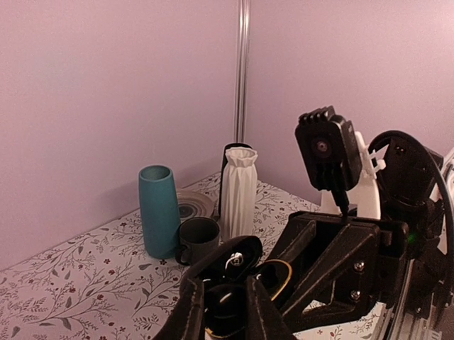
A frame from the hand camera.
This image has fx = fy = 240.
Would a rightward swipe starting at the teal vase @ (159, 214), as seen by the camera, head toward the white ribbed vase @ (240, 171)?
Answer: Yes.
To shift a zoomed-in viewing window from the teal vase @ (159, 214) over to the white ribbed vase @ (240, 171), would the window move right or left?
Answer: Right.
